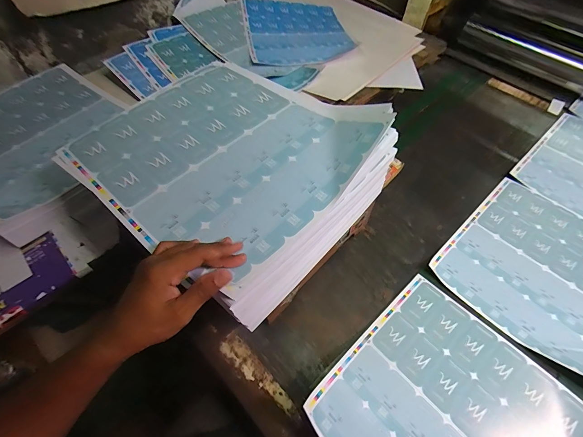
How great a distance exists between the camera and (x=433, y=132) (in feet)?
2.962

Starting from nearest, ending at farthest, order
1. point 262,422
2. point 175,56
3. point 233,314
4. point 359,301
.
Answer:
point 233,314
point 262,422
point 359,301
point 175,56

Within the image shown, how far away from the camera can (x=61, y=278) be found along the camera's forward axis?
21.05 inches

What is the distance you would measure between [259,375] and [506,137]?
0.940 m

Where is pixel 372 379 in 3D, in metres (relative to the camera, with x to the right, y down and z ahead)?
(0.138, 0.276, 0.518)

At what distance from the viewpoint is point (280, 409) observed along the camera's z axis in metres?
0.496

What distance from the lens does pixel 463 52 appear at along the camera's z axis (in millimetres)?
1241

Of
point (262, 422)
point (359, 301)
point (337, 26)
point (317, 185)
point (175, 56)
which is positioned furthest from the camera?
point (337, 26)

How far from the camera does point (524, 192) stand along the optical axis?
801 millimetres

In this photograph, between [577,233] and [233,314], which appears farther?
[577,233]

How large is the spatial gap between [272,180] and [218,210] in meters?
0.087

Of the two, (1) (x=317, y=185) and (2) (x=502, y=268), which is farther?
(2) (x=502, y=268)

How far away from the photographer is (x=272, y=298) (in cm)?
44.6

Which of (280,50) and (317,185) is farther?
(280,50)

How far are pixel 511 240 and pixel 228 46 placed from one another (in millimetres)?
930

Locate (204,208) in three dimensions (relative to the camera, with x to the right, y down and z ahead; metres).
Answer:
(-0.117, -0.012, 0.406)

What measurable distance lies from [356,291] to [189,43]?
0.859 m

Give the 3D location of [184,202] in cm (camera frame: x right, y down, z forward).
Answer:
(-14.6, -2.1, 40.9)

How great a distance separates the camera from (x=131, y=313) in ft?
0.918

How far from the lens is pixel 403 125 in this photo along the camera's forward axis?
0.907 meters

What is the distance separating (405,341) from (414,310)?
6.9cm

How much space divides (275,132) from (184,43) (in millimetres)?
644

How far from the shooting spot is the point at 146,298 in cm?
28.0
